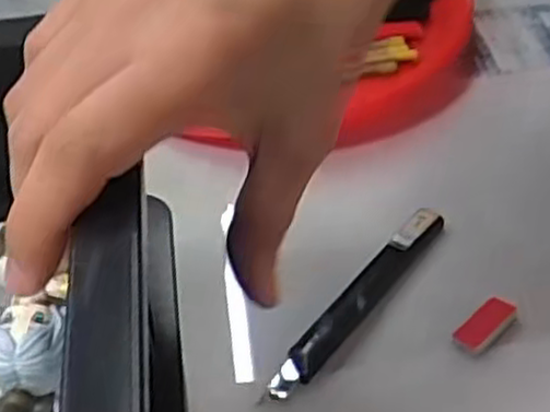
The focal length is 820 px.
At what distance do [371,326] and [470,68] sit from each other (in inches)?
8.70

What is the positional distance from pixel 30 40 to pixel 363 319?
0.211 meters

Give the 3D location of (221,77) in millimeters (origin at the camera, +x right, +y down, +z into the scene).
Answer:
(-13, -31, 195)

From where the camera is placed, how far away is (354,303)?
1.278 ft

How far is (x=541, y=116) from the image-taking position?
0.502 metres

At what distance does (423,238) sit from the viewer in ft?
1.370

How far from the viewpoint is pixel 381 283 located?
1.308 feet

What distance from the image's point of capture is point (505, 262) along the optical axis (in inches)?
16.31

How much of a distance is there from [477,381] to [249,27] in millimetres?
222

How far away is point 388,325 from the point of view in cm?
38.2

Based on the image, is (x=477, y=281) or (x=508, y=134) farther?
(x=508, y=134)

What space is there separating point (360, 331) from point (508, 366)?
2.62 inches

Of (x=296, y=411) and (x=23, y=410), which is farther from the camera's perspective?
(x=296, y=411)

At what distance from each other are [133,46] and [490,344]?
0.243 meters

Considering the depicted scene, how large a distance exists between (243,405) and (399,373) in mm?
70

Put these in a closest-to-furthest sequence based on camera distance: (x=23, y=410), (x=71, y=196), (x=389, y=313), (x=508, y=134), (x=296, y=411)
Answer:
(x=71, y=196), (x=23, y=410), (x=296, y=411), (x=389, y=313), (x=508, y=134)

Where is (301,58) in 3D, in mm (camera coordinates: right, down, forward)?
(7, -38, 213)

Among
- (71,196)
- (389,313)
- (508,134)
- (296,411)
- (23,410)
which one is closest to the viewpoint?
(71,196)

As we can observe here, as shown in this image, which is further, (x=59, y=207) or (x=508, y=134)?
(x=508, y=134)

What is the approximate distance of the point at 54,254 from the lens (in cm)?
19.5

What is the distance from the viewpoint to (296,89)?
21.8 centimetres

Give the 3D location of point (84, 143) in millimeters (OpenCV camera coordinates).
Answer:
(-44, -14, 187)

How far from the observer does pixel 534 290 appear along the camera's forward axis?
0.397m
